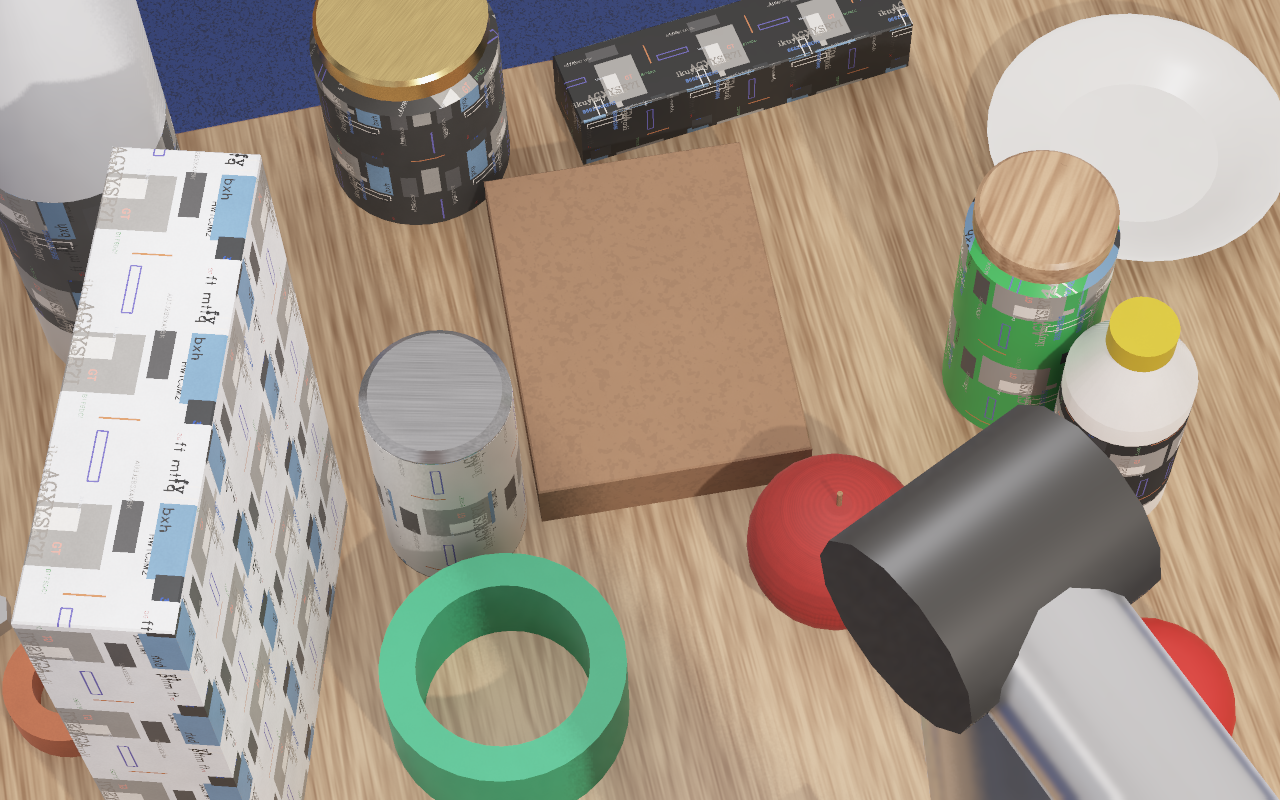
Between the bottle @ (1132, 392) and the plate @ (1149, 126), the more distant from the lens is the plate.
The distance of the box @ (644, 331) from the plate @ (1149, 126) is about 0.3 m.
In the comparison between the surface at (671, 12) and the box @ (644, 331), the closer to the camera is the box @ (644, 331).
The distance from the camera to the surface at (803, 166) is 1.3 m.
